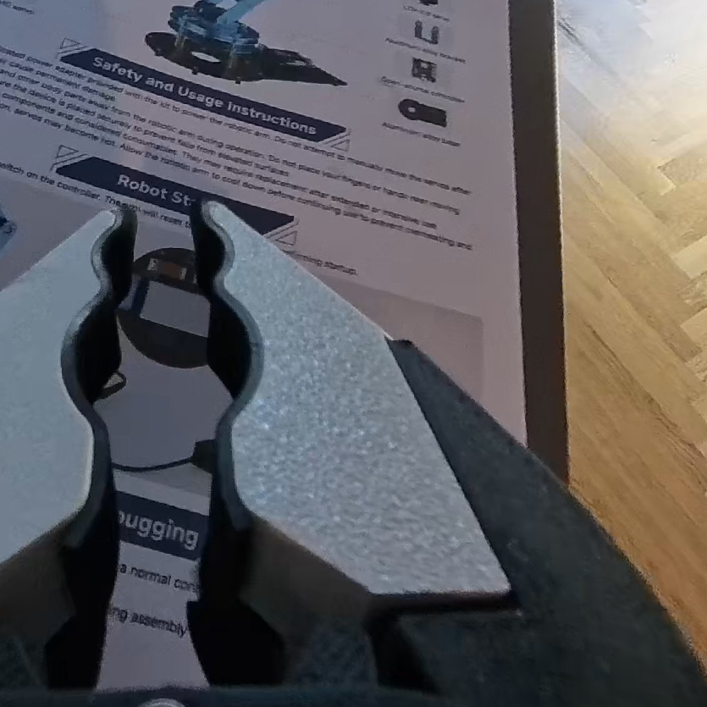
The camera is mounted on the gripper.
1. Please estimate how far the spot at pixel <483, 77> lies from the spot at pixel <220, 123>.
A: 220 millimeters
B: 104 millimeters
B
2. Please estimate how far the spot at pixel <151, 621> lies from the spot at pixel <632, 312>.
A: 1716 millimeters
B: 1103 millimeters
A
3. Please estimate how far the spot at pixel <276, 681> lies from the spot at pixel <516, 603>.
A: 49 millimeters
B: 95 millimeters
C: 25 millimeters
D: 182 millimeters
B
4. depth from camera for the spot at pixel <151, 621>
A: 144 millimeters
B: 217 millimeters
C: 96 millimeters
A
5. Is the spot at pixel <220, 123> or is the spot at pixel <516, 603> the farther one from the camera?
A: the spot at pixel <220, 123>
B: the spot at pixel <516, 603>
A
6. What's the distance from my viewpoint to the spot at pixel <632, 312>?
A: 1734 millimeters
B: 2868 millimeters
A
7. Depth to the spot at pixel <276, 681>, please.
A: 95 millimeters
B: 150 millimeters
B
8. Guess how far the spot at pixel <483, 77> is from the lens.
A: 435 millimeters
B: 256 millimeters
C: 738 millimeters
B
